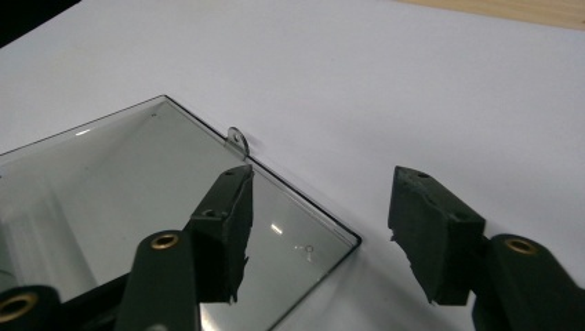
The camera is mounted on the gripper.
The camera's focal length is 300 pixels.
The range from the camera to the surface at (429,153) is 14.7 centimeters.
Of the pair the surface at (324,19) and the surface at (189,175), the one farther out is the surface at (324,19).
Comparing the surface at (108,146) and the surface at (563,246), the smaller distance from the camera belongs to the surface at (563,246).
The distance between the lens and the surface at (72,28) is 37.3 centimeters.
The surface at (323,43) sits 22.2 centimeters from the camera.
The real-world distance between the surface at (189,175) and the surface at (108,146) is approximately 8.2 centimeters.
